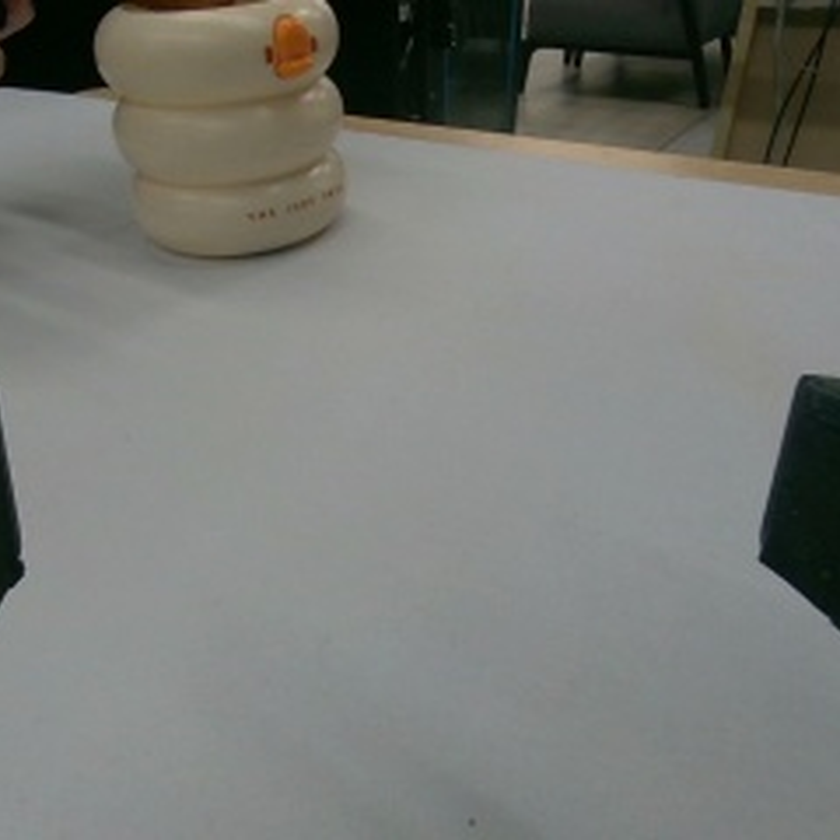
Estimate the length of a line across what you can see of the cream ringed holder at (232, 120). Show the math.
Physical size ≈ 9.7 cm
Opposite edges: (113, 132), (340, 122)
Size in pixels = √((340 - 113)² + (132 - 122)²) = 227 px
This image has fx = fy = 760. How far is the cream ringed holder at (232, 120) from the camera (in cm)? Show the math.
Depth = focal length · physical size / size in pixels = 760 · 9.7 / 227 = 32.5 cm
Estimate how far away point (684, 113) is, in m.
2.959
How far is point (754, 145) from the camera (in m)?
1.368
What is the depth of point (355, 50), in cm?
149.2
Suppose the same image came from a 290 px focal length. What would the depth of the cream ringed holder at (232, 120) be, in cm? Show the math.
Depth = focal length · physical size / size in pixels = 290 · 9.7 / 227 = 12.4 cm
